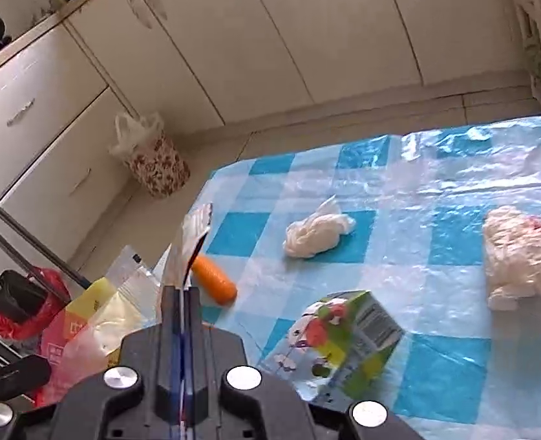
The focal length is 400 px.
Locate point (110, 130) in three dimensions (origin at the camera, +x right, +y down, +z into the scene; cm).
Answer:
(-61.3, -35.0, 142.5)

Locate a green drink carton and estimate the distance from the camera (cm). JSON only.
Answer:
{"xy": [344, 345], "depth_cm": 21.6}

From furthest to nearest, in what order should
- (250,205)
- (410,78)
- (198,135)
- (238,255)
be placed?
(198,135) > (410,78) > (250,205) > (238,255)

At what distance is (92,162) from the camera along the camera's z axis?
135.1 centimetres

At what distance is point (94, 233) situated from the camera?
1.364m

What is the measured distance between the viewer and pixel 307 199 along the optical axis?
393mm

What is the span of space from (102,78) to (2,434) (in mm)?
1605

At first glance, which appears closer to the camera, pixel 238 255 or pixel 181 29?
pixel 238 255

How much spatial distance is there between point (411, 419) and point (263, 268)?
19.1 cm

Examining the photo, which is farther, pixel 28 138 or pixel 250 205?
pixel 28 138

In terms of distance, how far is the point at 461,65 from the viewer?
3.199 ft

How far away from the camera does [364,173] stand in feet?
1.249

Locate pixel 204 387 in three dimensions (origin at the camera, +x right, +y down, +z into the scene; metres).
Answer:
(-0.013, 0.037, 0.081)

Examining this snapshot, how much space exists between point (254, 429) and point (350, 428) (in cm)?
1.9

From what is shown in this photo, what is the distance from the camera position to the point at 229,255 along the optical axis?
0.384 m

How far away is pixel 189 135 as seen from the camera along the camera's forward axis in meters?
1.546

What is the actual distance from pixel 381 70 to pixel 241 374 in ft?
3.810

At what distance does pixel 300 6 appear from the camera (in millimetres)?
1008
